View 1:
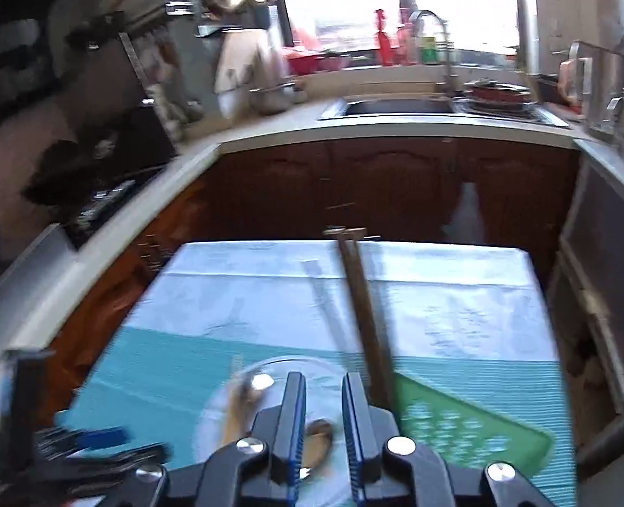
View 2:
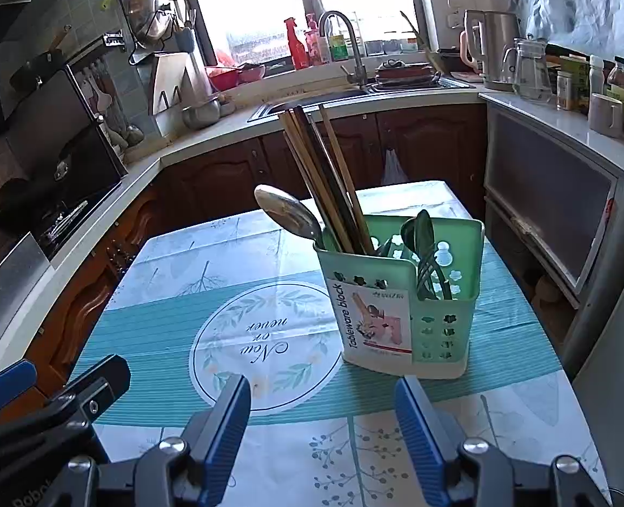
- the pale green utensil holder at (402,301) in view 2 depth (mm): 248
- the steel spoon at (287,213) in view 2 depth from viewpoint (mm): 263
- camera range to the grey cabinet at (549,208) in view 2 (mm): 685
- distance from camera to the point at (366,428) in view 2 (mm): 270
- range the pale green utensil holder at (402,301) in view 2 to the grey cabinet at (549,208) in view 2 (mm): 709
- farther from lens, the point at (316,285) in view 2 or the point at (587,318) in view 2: point at (587,318) in view 2
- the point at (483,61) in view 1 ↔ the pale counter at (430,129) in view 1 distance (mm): 727
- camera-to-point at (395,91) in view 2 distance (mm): 1038
